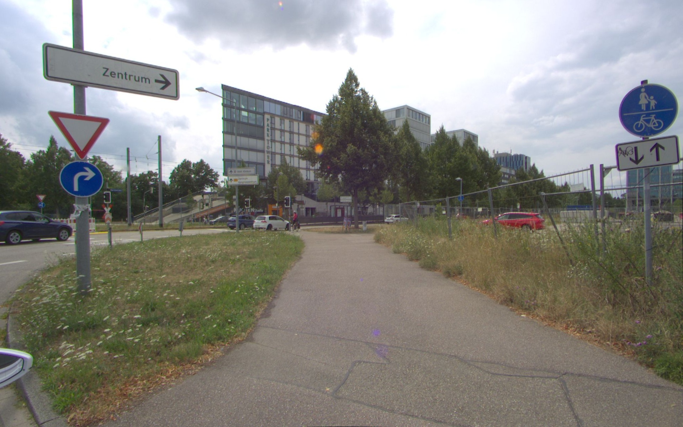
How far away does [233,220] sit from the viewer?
3391 centimetres

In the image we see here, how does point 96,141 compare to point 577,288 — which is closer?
point 577,288

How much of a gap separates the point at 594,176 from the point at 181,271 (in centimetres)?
821

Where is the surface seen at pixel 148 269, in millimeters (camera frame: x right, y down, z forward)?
(-4669, 1139, 8411)

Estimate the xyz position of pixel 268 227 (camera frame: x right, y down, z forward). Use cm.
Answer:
(-689, 67, 3252)

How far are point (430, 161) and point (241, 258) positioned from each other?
115 feet

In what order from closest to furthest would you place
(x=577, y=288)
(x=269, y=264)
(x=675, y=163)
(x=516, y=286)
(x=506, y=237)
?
(x=675, y=163)
(x=577, y=288)
(x=516, y=286)
(x=506, y=237)
(x=269, y=264)

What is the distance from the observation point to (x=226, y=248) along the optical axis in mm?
14401

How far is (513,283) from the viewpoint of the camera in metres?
5.45

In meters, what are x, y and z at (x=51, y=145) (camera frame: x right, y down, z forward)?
(-41.48, -10.27, 49.91)

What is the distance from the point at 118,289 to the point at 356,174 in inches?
989

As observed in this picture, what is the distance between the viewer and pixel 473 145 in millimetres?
56537

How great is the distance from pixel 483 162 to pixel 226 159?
175 feet

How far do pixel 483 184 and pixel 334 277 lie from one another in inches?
1955

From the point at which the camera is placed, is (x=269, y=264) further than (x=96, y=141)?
Yes

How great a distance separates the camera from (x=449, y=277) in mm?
7696

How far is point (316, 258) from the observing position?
12.0 metres

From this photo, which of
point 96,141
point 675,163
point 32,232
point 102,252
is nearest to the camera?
point 675,163

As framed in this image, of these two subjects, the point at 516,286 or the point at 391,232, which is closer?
the point at 516,286

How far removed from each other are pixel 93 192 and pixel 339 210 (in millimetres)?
62342

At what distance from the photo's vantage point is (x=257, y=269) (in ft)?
28.6

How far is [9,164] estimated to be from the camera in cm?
5042

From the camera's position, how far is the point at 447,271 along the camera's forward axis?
7756 mm
